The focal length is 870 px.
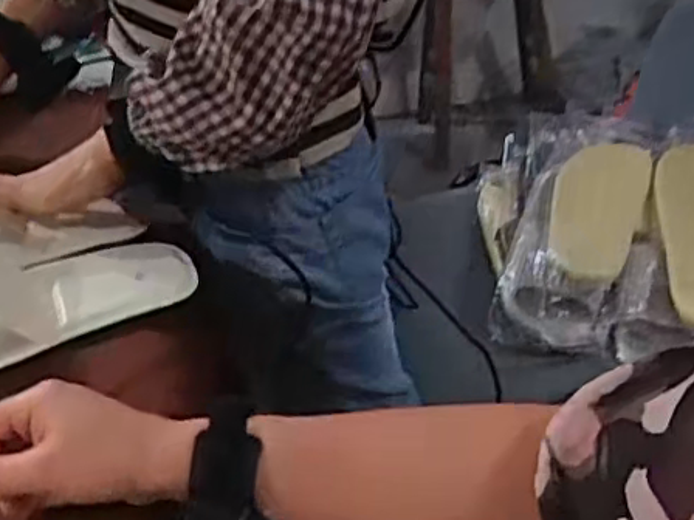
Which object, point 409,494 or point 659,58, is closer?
point 409,494

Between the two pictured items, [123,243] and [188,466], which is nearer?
[188,466]

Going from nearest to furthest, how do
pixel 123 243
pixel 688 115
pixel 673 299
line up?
pixel 123 243 → pixel 673 299 → pixel 688 115

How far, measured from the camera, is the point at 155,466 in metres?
0.479

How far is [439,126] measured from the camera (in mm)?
2476

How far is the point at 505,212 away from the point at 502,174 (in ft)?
0.205

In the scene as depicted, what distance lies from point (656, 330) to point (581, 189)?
0.255 metres

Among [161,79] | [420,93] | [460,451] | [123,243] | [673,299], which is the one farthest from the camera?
[420,93]

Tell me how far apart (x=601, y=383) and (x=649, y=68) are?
2.769ft

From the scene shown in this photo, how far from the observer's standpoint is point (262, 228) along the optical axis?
726 mm

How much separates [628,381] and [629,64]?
2.382 metres

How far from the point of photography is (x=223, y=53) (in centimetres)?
58.5

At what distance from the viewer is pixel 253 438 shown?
1.557 ft

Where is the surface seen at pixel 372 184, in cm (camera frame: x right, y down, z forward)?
(2.3, -6.8, 78.7)

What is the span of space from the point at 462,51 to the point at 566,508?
2.151 m

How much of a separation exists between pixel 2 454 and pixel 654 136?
37.08 inches

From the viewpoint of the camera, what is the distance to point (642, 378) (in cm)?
42.2

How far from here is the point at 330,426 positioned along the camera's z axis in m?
0.478

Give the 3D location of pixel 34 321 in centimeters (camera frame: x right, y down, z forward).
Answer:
(-22.7, 4.5, 63.0)

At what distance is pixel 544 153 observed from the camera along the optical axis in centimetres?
114.6

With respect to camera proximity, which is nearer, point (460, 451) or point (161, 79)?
point (460, 451)

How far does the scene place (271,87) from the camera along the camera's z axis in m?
0.581

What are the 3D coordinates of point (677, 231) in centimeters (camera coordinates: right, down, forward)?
(37.7, -3.3, 99.3)
